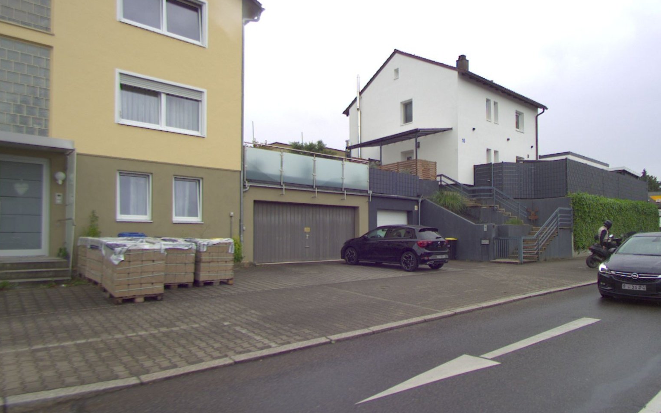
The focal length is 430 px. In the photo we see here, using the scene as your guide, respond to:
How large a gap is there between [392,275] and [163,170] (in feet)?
24.1

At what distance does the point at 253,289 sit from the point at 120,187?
5.82 m

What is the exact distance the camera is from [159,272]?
8.07 metres

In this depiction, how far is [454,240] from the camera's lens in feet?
60.6

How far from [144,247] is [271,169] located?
7814 millimetres

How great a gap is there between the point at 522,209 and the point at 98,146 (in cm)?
1857

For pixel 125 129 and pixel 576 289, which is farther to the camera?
pixel 125 129

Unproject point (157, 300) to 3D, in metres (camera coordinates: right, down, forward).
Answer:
(-3.13, 1.65, 7.92)

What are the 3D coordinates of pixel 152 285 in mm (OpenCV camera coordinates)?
(-3238, 1388, 8009)

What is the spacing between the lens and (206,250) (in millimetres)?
9615

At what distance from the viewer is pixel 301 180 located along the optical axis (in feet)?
53.0

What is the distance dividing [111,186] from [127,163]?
0.79m

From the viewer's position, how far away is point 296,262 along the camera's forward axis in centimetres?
1563

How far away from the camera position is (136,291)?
7869mm

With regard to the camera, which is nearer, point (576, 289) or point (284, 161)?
point (576, 289)

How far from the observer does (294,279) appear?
10.9 m

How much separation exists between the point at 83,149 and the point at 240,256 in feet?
16.9

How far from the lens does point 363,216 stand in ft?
59.2

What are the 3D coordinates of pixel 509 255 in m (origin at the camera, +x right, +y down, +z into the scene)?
(7.83, 2.06, 18.23)

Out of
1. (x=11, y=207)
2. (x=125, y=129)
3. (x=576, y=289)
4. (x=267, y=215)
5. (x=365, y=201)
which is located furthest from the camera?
(x=365, y=201)

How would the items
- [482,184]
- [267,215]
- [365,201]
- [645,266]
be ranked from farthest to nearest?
[482,184] → [365,201] → [267,215] → [645,266]

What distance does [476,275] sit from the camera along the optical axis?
1211 cm

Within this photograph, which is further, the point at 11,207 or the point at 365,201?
the point at 365,201
